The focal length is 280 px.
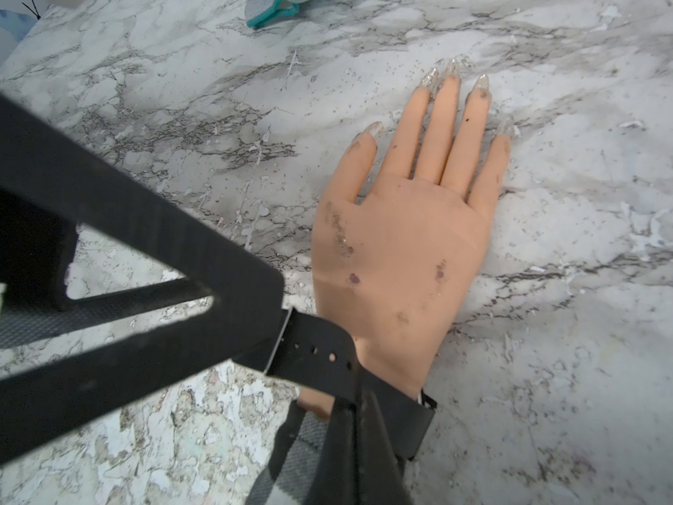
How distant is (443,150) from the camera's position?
0.158 m

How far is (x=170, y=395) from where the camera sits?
18.2cm

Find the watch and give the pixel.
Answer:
(317, 354)

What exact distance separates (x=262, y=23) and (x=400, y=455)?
359mm

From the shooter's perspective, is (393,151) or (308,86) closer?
(393,151)

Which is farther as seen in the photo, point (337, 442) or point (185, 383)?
point (185, 383)

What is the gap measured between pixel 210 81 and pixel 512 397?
1.135ft

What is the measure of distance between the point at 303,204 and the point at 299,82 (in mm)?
118

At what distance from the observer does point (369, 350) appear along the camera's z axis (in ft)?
0.380

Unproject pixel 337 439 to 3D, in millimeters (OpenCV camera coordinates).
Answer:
(0, 46, 74)

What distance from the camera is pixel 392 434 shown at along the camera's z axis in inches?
4.00

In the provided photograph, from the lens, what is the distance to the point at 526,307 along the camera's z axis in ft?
0.465

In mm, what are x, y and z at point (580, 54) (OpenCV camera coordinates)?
(166, -125, 184)

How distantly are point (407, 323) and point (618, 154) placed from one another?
6.29 inches

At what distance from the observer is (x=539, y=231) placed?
0.500 ft

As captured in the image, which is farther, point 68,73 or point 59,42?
point 59,42

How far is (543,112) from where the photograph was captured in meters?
0.177

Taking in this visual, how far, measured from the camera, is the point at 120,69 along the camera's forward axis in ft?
1.145
